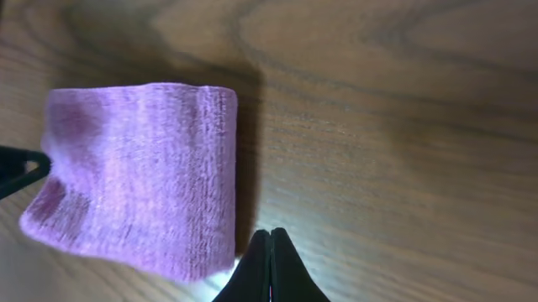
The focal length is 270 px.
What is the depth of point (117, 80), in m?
0.241
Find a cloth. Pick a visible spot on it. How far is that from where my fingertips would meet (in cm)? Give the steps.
Where the fingertips would meet: pixel (265, 249), depth: about 9.5 cm
Cloth: pixel (139, 171), depth: about 17.7 cm
Ahead = object depth - fingertip depth = 17.7 - 9.5 = 8.2 cm
Right of the fingertips: about -8.3 cm
Down from the fingertips: about -2.1 cm
Total distance = sqrt(ahead^2 + right^2 + down^2) = sqrt(8.2^2 + (-8.3)^2 + (-2.1)^2) = 11.9 cm
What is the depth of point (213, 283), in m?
0.197
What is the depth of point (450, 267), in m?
0.140
